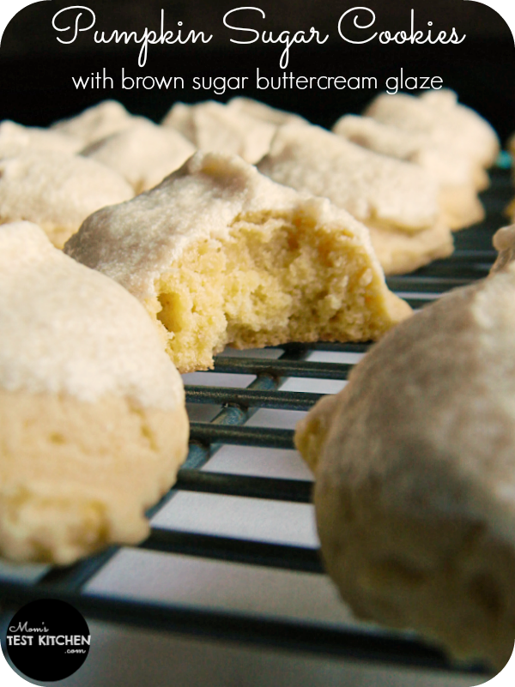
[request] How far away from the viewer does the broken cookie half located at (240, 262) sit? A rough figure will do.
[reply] 20 centimeters
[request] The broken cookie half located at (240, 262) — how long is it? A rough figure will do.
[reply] 6 centimeters
